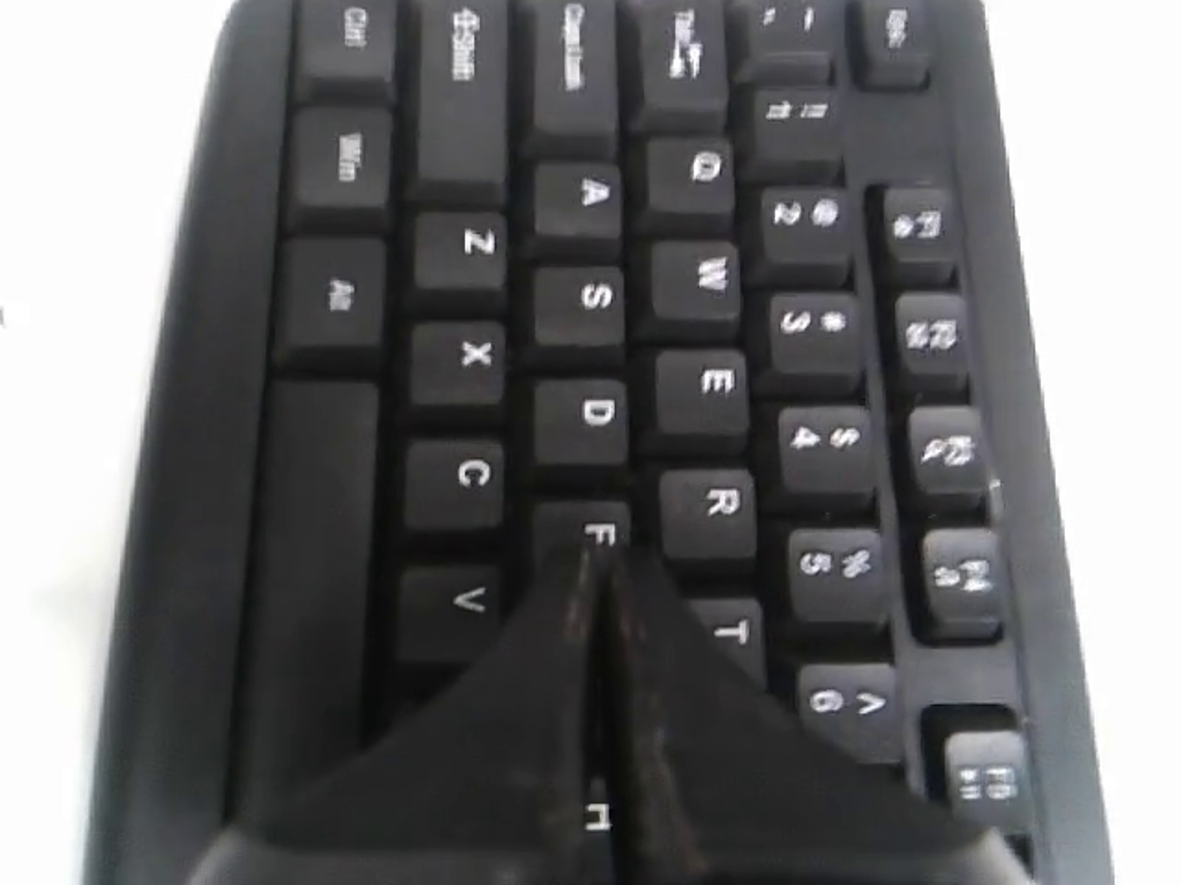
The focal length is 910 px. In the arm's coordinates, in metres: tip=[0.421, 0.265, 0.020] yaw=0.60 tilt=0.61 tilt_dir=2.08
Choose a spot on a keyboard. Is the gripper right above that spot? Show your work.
Keyboard: pixel (543, 275)
Going straight down, the gripper lands at: (592, 658)
Error right in the image ≈ -0.009 m
Error up in the image ≈ 0.059 m
Image right, in the arm's axes = (cos(yaw), sin(yaw)) = (cos(0.60), sin(0.60)) = (0.825, 0.565)
Image up, in the arm's axes = (-sin(yaw), cos(yaw)) = (-0.565, 0.825)
Move = error right × image right + error up × image up = -0.009 × (0.825, 0.565) + 0.059 × (-0.565, 0.825) = (-0.041, 0.044) m
Target = tip + move = (0.421, 0.265) + (-0.041, 0.044) = (0.380, 0.309) m
Length of the move = √((-0.041)² + 0.044²) = 0.060 m
Lined up (within 0.02 m)? 0.060 ≥ 0.02, so no
